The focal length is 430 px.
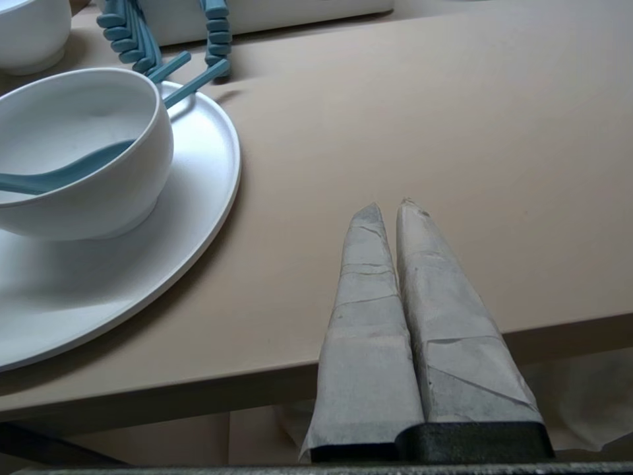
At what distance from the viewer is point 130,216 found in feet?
0.770

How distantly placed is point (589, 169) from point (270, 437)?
55.0 cm

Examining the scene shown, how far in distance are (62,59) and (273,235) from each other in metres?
0.322

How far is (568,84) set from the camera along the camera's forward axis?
29.2cm

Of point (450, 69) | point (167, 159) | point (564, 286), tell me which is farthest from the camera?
point (450, 69)

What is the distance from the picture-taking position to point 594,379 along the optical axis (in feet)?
1.725

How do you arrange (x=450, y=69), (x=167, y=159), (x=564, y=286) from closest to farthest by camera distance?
(x=564, y=286) → (x=167, y=159) → (x=450, y=69)

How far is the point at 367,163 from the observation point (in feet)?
0.878

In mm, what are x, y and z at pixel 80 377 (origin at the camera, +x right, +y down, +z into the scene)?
(-108, 64, 206)

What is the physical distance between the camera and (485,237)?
218mm

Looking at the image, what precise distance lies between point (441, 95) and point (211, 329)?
8.87 inches

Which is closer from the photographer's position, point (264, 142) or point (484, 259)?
point (484, 259)

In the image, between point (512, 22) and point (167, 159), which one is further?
point (512, 22)

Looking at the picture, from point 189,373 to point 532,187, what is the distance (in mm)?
207

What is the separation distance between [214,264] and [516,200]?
17.2cm

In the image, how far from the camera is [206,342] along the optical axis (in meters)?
0.206

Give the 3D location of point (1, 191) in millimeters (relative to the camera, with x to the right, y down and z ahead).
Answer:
(-167, -25, 244)

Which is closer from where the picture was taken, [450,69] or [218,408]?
[218,408]

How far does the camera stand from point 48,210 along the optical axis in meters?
0.208

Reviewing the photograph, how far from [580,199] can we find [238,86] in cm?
26.5

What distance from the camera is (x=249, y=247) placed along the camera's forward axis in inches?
9.42

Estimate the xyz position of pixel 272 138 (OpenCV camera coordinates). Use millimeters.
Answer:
(-29, -68, 298)

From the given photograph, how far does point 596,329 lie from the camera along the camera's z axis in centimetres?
18.5
